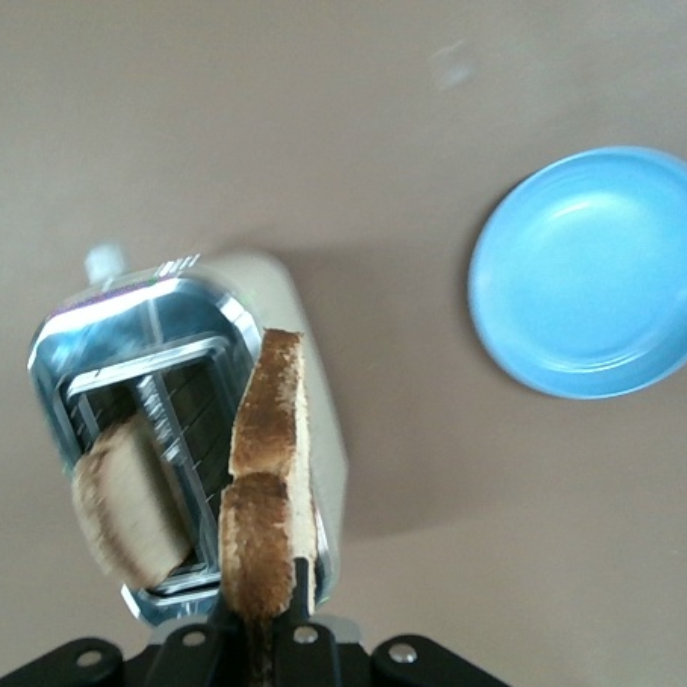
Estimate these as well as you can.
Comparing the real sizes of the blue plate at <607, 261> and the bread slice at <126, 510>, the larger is the blue plate.
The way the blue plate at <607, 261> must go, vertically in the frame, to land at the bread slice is down.
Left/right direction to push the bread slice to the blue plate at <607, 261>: right.
